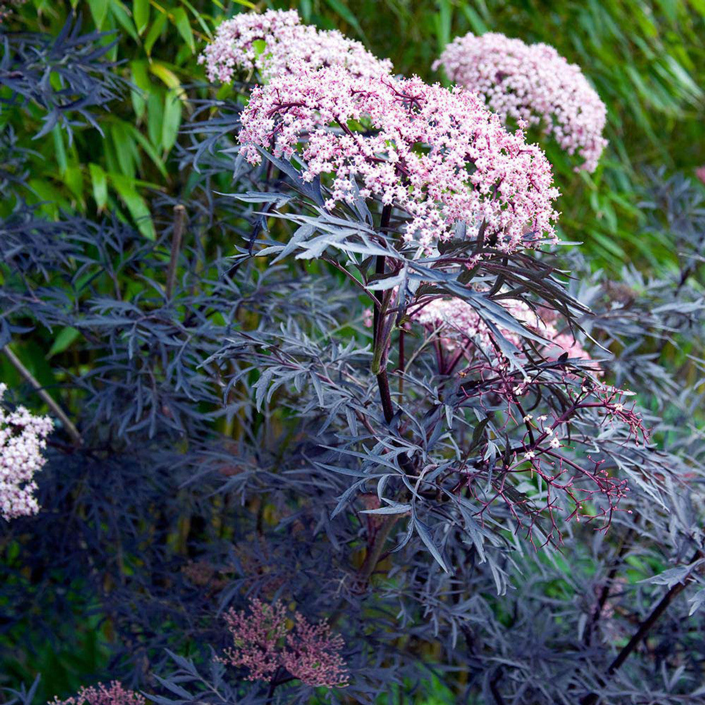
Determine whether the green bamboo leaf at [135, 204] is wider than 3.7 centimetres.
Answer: no
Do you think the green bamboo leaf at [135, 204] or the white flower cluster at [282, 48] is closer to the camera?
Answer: the white flower cluster
